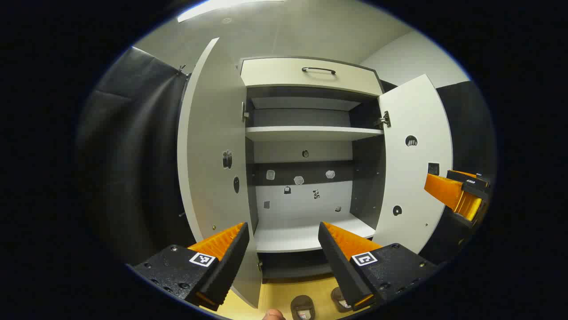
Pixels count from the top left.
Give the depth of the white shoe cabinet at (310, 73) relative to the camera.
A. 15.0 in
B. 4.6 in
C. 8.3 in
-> A
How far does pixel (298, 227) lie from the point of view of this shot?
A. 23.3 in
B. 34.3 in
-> A
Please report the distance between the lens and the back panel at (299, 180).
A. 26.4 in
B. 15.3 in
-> A
